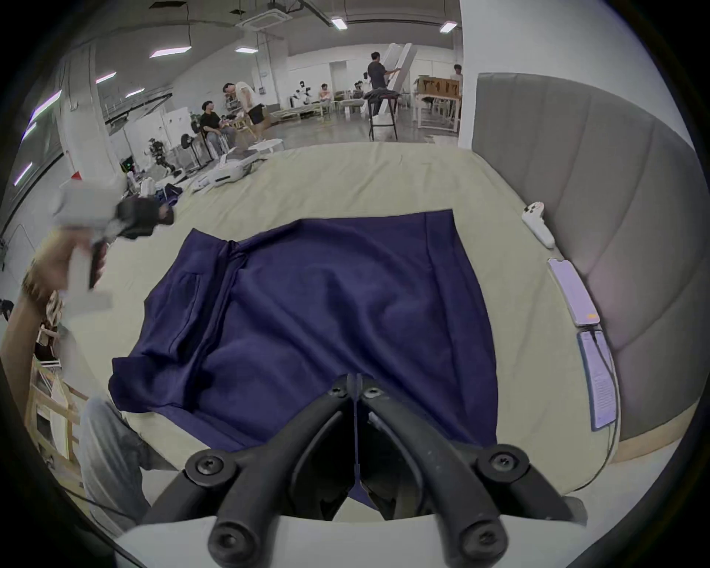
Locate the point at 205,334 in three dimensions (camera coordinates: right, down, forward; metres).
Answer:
(-0.207, 0.070, 0.240)

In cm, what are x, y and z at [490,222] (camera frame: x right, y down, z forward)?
(28.2, -13.0, 36.6)

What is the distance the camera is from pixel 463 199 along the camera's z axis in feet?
1.393

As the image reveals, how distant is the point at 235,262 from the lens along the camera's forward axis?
1.069 ft

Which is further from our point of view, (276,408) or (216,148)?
(216,148)

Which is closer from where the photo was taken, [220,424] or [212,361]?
[220,424]

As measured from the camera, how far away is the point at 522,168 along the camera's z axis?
35.9cm

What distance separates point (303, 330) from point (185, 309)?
0.656ft

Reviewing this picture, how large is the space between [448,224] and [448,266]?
10.8 centimetres

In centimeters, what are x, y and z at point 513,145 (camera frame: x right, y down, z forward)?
(41.7, -36.7, 36.8)

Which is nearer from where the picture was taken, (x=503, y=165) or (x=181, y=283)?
(x=181, y=283)

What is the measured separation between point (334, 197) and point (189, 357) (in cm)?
42.2

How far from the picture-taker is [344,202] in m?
0.436

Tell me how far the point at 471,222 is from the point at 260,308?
408mm

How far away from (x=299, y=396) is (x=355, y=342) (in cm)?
8.8

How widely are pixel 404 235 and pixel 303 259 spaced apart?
171 millimetres

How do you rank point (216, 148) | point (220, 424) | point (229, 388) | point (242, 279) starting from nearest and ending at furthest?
point (220, 424)
point (229, 388)
point (242, 279)
point (216, 148)

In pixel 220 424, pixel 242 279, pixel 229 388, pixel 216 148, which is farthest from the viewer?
pixel 216 148

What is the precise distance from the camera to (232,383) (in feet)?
0.686

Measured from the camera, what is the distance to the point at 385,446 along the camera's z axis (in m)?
0.063

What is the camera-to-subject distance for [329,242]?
344 mm

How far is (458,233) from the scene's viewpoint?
0.346 meters

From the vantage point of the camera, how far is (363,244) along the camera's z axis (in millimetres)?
325
